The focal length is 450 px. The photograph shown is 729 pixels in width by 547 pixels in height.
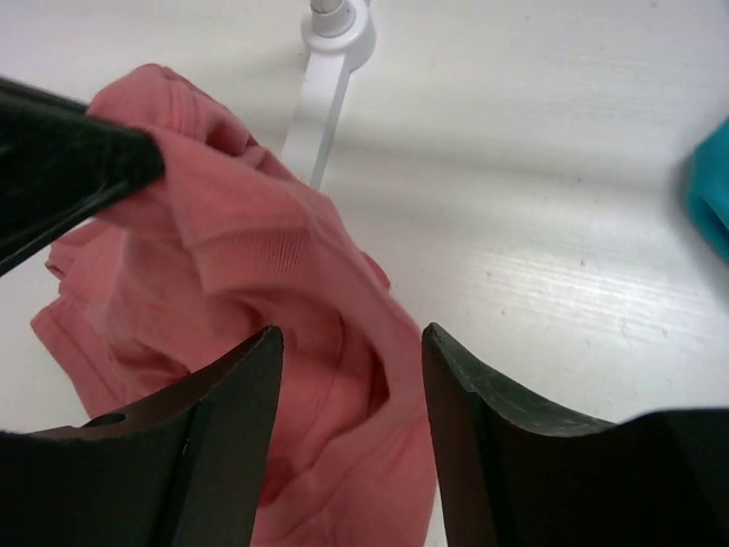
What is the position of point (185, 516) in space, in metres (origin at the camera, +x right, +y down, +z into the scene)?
(-0.028, 0.038, 0.070)

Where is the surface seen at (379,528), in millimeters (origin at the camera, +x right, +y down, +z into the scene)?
(8, 149, 264)

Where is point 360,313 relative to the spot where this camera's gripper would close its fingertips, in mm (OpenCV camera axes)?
(3, -5, 27)

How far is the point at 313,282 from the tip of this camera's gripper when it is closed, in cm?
2.3

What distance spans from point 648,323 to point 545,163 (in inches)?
4.95

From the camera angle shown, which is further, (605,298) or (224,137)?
(605,298)

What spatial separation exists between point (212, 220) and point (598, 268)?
0.829ft

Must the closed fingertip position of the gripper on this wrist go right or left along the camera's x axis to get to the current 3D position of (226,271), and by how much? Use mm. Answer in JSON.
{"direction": "left", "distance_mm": 40}

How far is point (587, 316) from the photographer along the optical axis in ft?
0.94

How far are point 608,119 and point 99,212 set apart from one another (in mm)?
322

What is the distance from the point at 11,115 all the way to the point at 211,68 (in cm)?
34.7

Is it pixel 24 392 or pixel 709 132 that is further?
pixel 24 392

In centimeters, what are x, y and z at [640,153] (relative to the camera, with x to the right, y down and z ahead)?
(18.6, -8.4, 30.3)

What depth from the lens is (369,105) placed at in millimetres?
361

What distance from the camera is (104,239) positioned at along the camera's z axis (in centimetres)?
32.4

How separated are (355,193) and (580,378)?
203 millimetres

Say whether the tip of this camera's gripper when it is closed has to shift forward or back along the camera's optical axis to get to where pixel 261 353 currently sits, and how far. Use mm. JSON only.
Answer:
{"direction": "back", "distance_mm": 30}

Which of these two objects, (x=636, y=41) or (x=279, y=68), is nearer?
(x=636, y=41)

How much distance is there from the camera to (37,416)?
0.37 metres

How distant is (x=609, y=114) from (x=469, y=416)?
1.028ft

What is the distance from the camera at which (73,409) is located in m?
0.36

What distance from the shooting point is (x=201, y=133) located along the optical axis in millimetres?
145

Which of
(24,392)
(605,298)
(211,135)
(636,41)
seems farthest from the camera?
(24,392)

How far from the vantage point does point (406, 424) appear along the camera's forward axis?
255 mm

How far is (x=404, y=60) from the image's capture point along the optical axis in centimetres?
36.2

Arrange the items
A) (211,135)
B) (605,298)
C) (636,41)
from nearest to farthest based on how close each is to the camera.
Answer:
(211,135), (605,298), (636,41)

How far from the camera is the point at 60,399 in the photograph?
1.209 feet
